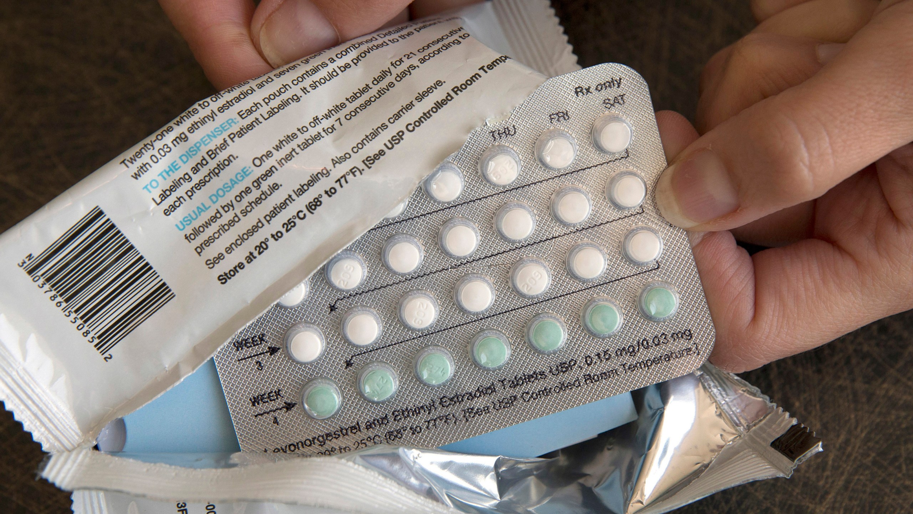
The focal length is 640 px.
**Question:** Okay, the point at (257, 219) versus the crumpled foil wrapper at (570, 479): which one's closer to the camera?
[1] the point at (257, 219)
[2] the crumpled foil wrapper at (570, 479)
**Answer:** 1

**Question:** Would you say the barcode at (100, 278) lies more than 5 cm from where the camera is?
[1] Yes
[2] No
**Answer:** 1

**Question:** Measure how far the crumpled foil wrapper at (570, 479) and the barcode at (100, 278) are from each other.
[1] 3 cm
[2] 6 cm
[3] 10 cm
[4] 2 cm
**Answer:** 3

